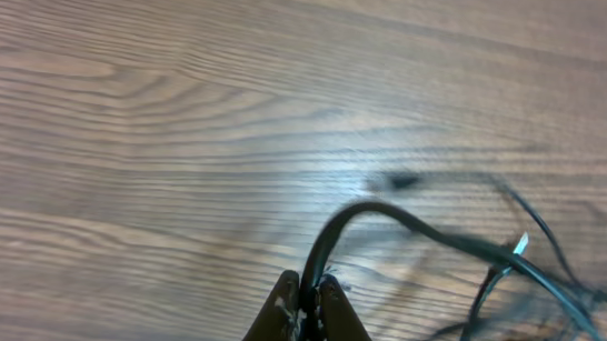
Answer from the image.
Q: For this image, determine the depth of point (254, 94). Report lengths in centimeters. Answer in a sentence.
A: Point (254, 94) sits about 30.0 centimeters away.
Q: please estimate depth for point (465, 327)
Report lengths in centimeters. Answer in a sentence.
A: Its depth is about 28.7 centimeters.
Q: depth of point (145, 290)
Report lengths in centimeters. Answer in a sentence.
A: The camera is 27.1 centimeters from point (145, 290).
Q: How much distance separates the camera from point (415, 266) (centimeters)? Tell me briefly.
A: Around 29.1 centimeters.
